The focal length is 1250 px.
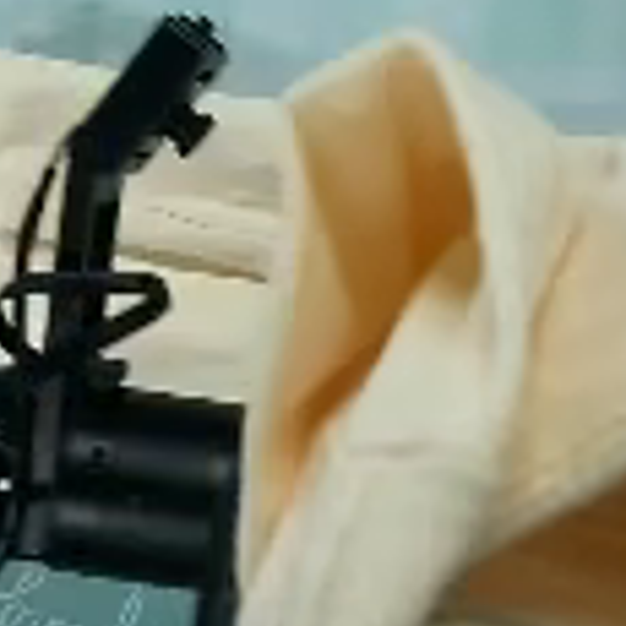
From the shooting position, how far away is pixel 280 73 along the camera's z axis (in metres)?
0.497

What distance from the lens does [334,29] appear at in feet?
1.581

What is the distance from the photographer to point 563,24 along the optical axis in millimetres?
424

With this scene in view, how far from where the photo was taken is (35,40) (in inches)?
23.14

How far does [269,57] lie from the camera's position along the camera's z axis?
0.501 metres

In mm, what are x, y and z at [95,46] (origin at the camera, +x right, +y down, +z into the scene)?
(-97, -119, 563)

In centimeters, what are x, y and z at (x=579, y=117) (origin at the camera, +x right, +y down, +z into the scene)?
(8.8, -6.5, 41.8)

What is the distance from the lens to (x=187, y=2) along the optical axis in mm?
530

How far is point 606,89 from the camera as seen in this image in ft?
1.353

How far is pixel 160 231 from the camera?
46.7cm

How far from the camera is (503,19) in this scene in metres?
0.438
